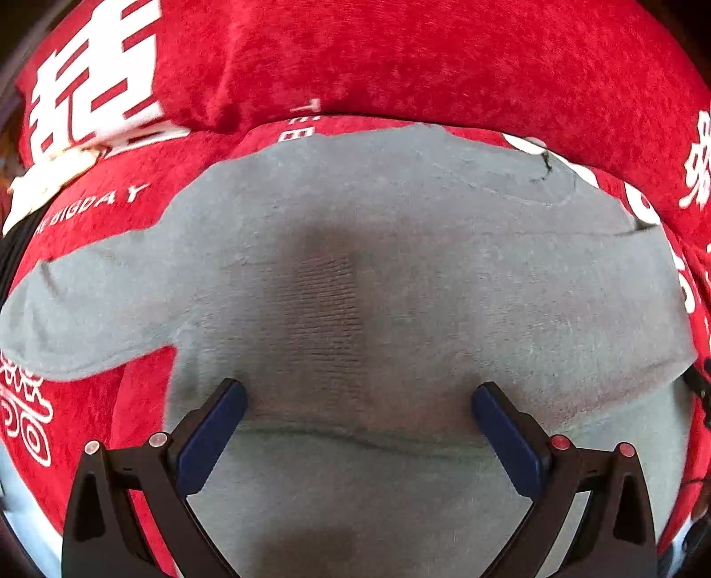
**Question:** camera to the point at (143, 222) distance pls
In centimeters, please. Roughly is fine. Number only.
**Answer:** 19

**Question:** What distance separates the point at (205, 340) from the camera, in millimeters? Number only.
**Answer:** 120

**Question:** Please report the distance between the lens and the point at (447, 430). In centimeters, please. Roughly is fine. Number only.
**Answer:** 10

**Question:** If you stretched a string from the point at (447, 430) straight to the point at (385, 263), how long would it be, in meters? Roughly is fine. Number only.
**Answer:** 0.09

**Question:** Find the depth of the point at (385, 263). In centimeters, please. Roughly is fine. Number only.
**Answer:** 14

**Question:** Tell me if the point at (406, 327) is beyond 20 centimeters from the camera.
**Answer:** No

